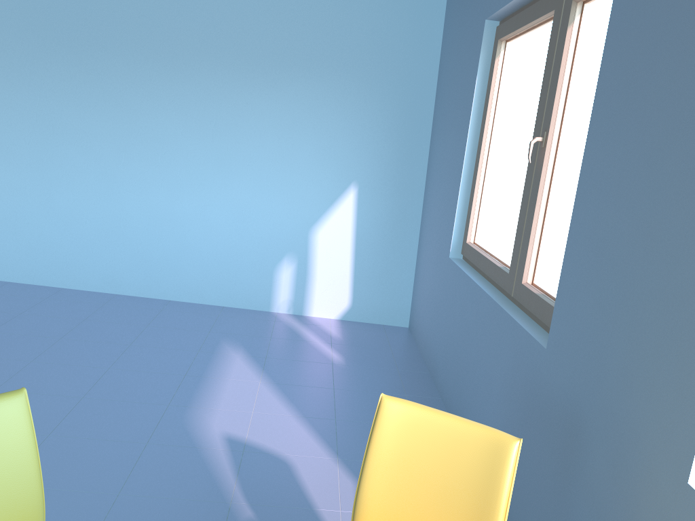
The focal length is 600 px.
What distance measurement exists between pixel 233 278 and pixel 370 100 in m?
1.61

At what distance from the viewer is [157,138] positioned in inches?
165

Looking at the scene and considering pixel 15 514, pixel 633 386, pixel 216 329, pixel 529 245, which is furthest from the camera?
pixel 216 329

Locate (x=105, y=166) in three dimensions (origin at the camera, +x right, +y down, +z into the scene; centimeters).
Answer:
(-168, -65, 419)

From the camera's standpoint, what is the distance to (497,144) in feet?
10.7

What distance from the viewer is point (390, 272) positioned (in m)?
4.36

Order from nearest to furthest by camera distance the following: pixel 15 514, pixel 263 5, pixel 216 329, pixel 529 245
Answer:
pixel 15 514
pixel 529 245
pixel 216 329
pixel 263 5

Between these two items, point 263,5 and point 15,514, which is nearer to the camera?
point 15,514

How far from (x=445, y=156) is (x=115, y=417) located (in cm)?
238

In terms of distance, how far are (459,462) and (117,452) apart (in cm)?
154

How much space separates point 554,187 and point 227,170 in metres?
2.58

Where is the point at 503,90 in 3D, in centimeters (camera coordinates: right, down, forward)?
(81, -88, 313)

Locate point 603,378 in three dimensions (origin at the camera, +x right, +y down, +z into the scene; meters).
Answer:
(0.66, 0.30, 1.55)

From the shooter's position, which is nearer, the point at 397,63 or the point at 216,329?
the point at 216,329

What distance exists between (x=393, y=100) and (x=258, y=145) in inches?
39.9

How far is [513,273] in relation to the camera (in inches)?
96.7

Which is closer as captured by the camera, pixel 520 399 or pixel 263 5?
pixel 520 399

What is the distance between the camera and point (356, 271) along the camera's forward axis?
14.3ft

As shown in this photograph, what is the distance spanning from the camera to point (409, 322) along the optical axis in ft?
14.4

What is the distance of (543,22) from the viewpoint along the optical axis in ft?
8.32

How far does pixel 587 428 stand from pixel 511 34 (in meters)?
1.97

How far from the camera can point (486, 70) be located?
317 cm

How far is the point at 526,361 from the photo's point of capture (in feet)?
6.82
